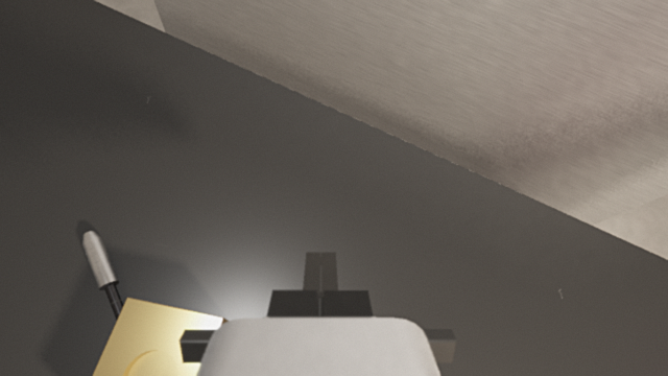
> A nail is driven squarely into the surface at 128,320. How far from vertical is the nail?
0 deg.
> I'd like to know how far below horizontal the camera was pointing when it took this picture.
63 deg.
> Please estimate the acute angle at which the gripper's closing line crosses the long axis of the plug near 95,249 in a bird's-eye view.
57 deg.
